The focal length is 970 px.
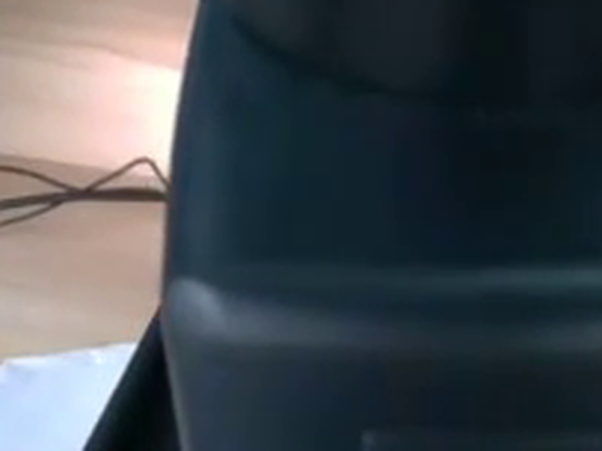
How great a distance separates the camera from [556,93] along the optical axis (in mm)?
58

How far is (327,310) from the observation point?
0.049 metres

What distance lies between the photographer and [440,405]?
51 mm

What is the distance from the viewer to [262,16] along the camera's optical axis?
0.204 ft

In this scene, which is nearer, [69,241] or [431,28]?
[431,28]

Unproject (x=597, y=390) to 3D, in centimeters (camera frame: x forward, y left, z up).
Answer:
(5.0, -1.6, -0.9)

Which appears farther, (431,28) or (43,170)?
(43,170)

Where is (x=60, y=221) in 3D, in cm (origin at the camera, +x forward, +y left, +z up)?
(57.9, 14.2, 0.1)

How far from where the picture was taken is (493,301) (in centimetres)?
4.9

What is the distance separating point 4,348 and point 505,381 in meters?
0.434

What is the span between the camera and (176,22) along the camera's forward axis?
1.892 feet

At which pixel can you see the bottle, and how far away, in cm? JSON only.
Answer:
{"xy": [514, 366], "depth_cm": 4.9}

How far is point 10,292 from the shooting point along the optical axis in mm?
504

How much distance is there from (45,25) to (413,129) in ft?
1.960

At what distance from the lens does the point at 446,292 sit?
4.9 cm
